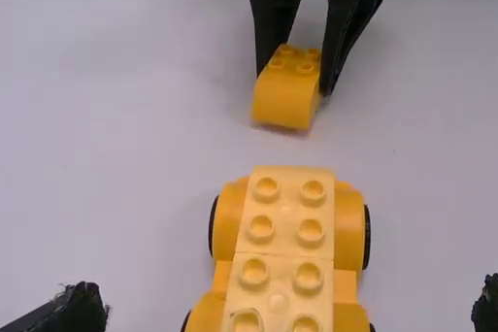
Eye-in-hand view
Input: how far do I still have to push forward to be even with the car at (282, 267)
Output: It's 23 mm.
